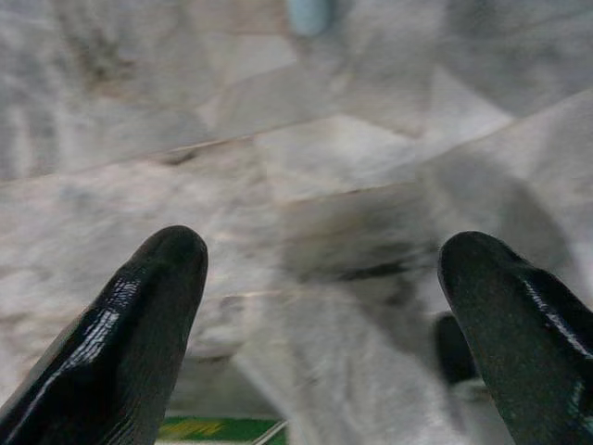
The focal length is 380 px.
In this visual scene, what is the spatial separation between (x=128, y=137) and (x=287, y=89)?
1.258 ft

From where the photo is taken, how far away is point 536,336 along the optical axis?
0.213 ft

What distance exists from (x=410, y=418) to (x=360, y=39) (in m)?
0.742

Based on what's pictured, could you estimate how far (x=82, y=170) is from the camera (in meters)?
0.882

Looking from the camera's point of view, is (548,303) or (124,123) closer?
(548,303)

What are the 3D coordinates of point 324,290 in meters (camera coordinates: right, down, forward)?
(0.049, 0.128, 0.709)

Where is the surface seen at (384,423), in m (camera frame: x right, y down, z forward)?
(0.150, 0.351, 0.655)

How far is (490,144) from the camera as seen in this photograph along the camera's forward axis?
0.684m

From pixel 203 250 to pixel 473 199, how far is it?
2.149 ft

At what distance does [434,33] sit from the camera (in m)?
0.788

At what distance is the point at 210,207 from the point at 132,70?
39.1 cm

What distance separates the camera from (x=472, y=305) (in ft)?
0.287

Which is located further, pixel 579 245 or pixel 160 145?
pixel 160 145

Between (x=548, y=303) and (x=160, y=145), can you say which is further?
(x=160, y=145)

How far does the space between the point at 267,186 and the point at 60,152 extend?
532 mm

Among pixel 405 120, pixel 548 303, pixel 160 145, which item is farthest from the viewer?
pixel 160 145

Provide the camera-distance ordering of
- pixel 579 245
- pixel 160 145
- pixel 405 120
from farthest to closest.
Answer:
pixel 160 145, pixel 405 120, pixel 579 245

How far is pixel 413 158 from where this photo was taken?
2.312ft

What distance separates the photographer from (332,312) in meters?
0.699

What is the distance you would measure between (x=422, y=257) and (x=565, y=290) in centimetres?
63.1

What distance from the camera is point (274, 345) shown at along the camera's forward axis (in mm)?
719

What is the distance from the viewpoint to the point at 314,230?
734 millimetres

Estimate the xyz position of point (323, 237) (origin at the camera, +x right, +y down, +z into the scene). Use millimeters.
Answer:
(49, 30, 727)
